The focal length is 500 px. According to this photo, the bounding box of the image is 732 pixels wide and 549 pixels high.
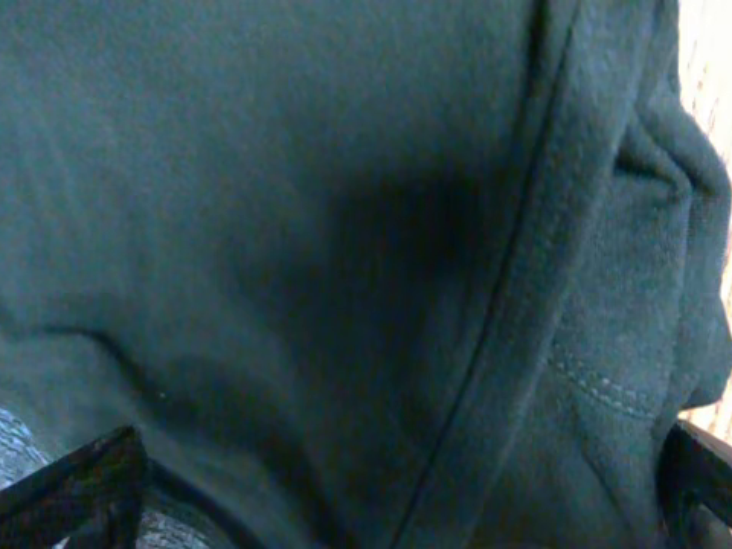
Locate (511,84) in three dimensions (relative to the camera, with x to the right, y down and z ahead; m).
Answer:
(0.022, -0.029, 0.074)

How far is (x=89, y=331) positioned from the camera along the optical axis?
0.149 meters

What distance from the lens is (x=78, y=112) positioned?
0.428ft

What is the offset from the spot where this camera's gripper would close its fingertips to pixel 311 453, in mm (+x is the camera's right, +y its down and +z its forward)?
(-15, 7, 20)

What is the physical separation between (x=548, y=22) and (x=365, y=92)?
3.5 cm

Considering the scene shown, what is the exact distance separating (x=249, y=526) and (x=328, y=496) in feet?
0.093

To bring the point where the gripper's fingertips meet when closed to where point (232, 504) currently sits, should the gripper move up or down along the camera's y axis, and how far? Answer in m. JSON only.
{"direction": "down", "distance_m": 0.024}

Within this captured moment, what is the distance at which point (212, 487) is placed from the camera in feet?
0.425

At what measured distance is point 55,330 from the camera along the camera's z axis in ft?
0.511

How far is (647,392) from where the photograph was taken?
8.0cm

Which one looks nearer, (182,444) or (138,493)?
(138,493)

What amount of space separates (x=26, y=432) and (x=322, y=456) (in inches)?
4.48

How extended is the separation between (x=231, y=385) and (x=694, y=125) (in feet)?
0.360

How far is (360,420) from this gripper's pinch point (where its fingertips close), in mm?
13

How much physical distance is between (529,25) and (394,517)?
9.4 centimetres

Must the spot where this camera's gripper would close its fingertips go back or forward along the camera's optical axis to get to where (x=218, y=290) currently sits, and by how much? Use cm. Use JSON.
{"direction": "forward", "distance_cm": 2.8}

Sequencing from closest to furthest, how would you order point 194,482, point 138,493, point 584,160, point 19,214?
point 584,160 < point 138,493 < point 194,482 < point 19,214

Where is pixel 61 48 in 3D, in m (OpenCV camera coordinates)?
(-0.076, -0.057, 0.125)

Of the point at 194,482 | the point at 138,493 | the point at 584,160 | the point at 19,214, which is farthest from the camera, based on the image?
the point at 19,214

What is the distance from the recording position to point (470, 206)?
0.272 feet

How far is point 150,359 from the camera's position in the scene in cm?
13.8

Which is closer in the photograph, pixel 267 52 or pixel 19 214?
pixel 267 52

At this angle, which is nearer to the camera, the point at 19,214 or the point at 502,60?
the point at 502,60

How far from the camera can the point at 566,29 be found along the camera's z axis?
2.52 inches

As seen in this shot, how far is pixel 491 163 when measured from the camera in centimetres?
7.8

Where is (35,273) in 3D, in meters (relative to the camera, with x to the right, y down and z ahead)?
(-0.102, 0.000, 0.156)

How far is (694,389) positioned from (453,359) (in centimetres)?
4.1
